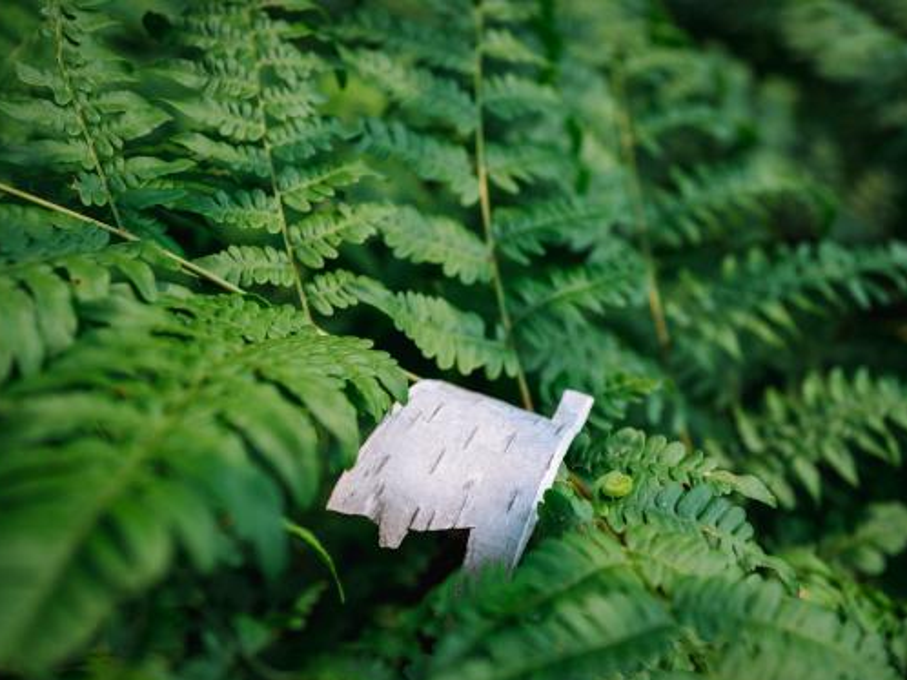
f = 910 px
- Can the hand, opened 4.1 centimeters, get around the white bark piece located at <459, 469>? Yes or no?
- No.
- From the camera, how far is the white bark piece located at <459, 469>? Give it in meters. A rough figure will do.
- It's roughly 0.32 meters from the lens.
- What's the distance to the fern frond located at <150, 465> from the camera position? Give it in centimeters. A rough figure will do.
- Somewhere near 24 centimeters.
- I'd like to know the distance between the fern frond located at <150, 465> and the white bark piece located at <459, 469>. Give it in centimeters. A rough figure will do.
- 11 centimeters or so.
